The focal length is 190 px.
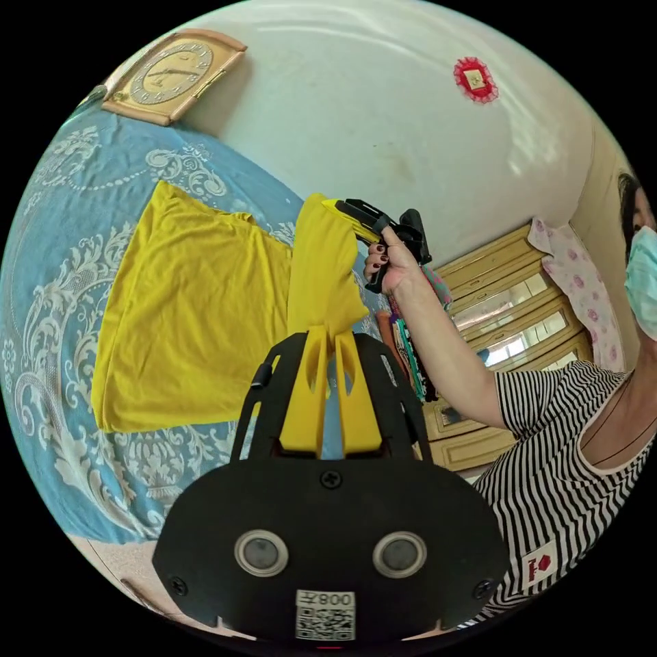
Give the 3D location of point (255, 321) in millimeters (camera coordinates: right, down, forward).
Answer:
(-157, -25, 388)

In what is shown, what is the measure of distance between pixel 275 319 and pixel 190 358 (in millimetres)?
233

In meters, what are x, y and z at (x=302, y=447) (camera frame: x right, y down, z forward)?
(-0.010, 0.040, 0.061)

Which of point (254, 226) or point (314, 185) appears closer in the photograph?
point (254, 226)

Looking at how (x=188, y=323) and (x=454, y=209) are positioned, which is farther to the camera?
(x=454, y=209)

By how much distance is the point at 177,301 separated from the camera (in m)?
0.245

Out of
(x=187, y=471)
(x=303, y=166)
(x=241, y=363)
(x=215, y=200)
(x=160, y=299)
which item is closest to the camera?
(x=187, y=471)

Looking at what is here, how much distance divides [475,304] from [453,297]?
265mm

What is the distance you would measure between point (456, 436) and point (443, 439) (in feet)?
0.513

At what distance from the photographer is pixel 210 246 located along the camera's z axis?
1.115 feet

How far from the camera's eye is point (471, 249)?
1692 millimetres

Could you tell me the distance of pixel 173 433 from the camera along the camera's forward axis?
0.648 ft

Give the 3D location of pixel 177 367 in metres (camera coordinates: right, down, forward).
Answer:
(-0.206, 0.045, 0.209)

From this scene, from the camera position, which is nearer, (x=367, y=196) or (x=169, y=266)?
(x=169, y=266)

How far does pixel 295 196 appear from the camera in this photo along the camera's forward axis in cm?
86.3

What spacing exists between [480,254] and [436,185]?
116.5 cm

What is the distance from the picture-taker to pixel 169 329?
21.9 centimetres

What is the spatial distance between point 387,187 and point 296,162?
1.894ft

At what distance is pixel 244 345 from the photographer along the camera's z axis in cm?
33.4

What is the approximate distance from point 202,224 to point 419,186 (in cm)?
130.0

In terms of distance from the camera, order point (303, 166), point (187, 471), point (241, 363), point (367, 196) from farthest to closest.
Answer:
1. point (367, 196)
2. point (303, 166)
3. point (241, 363)
4. point (187, 471)

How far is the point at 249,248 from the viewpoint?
454mm

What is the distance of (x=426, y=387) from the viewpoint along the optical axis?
3.069 ft
